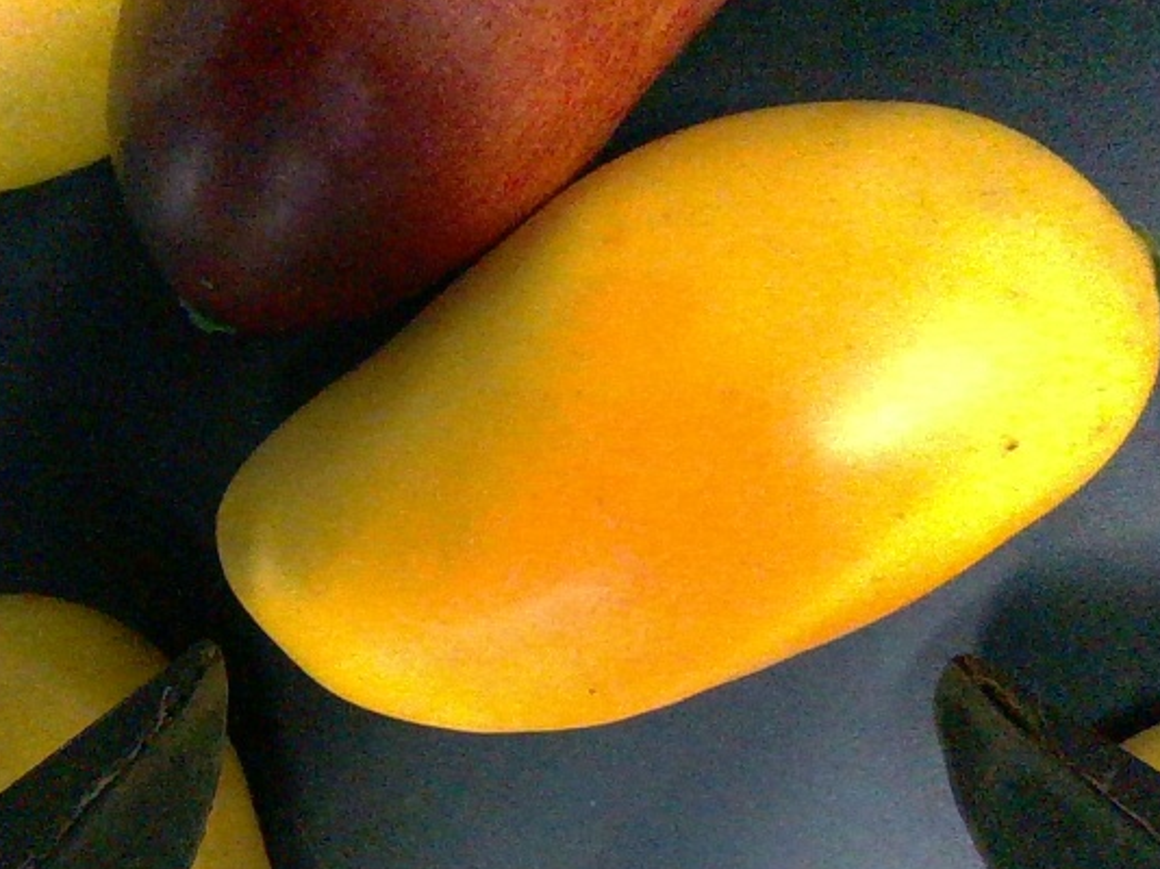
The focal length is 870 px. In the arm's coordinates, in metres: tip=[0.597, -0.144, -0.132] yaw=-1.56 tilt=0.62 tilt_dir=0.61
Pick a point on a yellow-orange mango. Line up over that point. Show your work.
Yellow-orange mango: at (704, 411)
Spot straight below the gripper: (576, 680)
Error right in the picture ≈ 0.015 m
Error up in the picture ≈ 0.031 m
Picture right, in the arm's axes = (cos(yaw), sin(yaw)) = (cos(-1.56), sin(-1.56)) = (0.011, -1.000)
Picture up, in the arm's axes = (-sin(yaw), cos(yaw)) = (1.000, 0.011)
Move = error right × picture right + error up × picture up = 0.015 × (0.011, -1.000) + 0.031 × (1.000, 0.011) = (0.031, -0.015) m
Target = tip + move = (0.597, -0.144) + (0.031, -0.015) = (0.628, -0.159) m
Length of the move = √(0.031² + (-0.015)²) = 0.034 m
Lined up to begin with (within 0.02 m)? 0.034 ≥ 0.02, so no
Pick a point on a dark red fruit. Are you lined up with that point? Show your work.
Dark red fruit: at (379, 109)
Spot straight below the gripper: (576, 680)
Error right in the picture ≈ -0.016 m
Error up in the picture ≈ 0.060 m
Picture right, in the arm's axes = (cos(yaw), sin(yaw)) = (cos(-1.56), sin(-1.56)) = (0.011, -1.000)
Picture up, in the arm's axes = (-sin(yaw), cos(yaw)) = (1.000, 0.011)
Move = error right × picture right + error up × picture up = -0.016 × (0.011, -1.000) + 0.060 × (1.000, 0.011) = (0.060, 0.017) m
Target = tip + move = (0.597, -0.144) + (0.060, 0.017) = (0.657, -0.127) m
Length of the move = √(0.060² + 0.017²) = 0.062 m
Lined up (within 0.02 m)? 0.062 ≥ 0.02, so no
